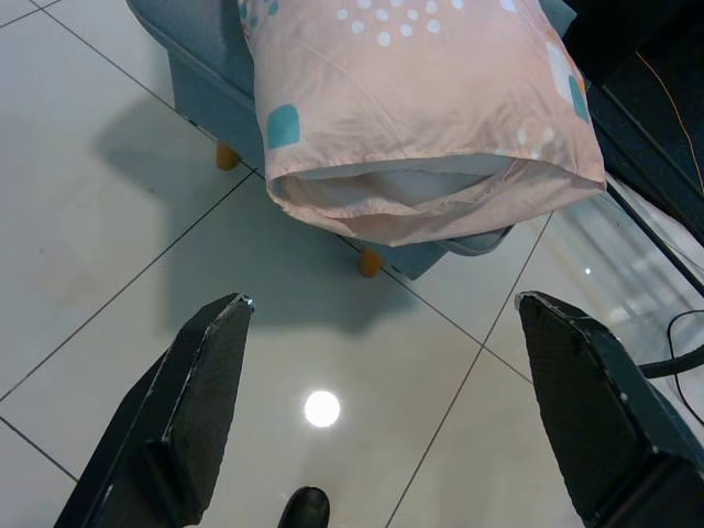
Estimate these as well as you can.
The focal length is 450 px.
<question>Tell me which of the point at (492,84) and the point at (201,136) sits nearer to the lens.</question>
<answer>point at (492,84)</answer>
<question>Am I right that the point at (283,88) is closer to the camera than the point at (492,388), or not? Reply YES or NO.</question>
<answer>YES</answer>
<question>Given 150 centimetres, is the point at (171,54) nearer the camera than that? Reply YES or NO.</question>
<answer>YES</answer>
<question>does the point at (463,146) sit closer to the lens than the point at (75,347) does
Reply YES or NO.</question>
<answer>YES</answer>
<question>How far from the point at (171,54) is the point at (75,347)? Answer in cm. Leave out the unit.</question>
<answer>50</answer>
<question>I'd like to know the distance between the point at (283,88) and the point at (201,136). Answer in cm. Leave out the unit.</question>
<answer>64</answer>
